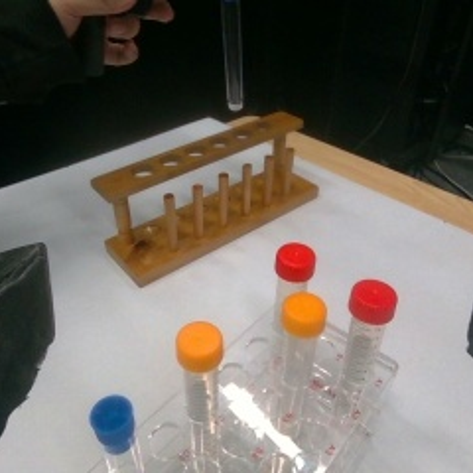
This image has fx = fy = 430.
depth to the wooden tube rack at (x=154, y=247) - 41.2 centimeters.
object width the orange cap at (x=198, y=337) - 2.0 centimeters.
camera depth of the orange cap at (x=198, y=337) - 18.8 centimeters.
